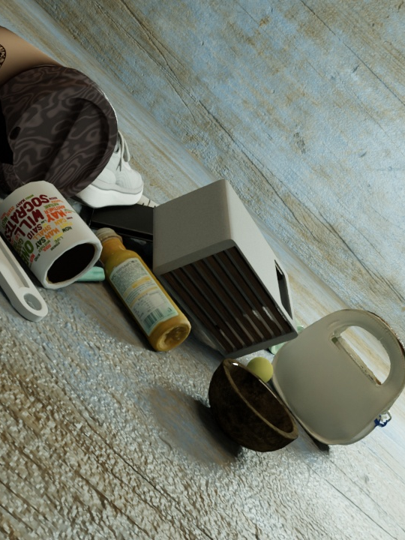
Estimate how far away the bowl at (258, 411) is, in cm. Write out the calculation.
Endpoints: (213, 372), (286, 446)
True size ≈ 12.0 cm
Size in pixels = √((286 − 213)² + (446 − 372)²) = 104 px
Focal length ≈ 690 px
Depth = focal length × true size / size in pixels = 690 × 12.0 / 104 = 79.6 cm
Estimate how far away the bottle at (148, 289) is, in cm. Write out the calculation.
Endpoints: (99, 228), (179, 345)
True size ≈ 17.7 cm
Size in pixels = √((179 − 99)² + (345 − 228)²) = 142 px
Depth = focal length × true size / size in pixels = 690 × 17.7 / 142 = 86.0 cm
